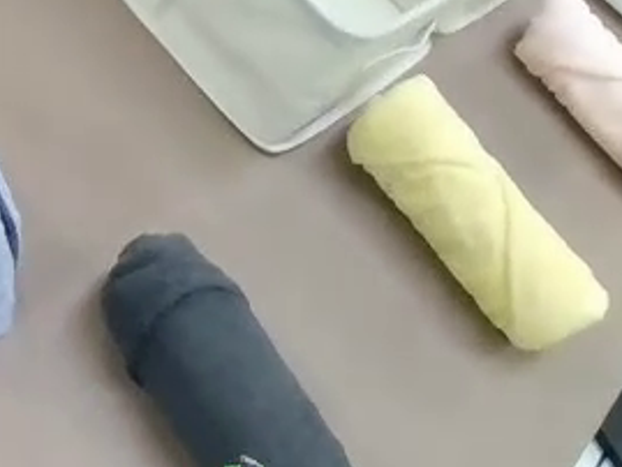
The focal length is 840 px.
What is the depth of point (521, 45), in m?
0.755
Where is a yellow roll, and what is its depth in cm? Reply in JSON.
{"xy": [410, 142], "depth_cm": 57.7}
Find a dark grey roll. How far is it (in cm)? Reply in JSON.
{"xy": [200, 354], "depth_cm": 43.6}
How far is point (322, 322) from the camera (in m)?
0.563
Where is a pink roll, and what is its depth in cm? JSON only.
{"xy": [581, 61], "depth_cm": 73.7}
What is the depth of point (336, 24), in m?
0.486
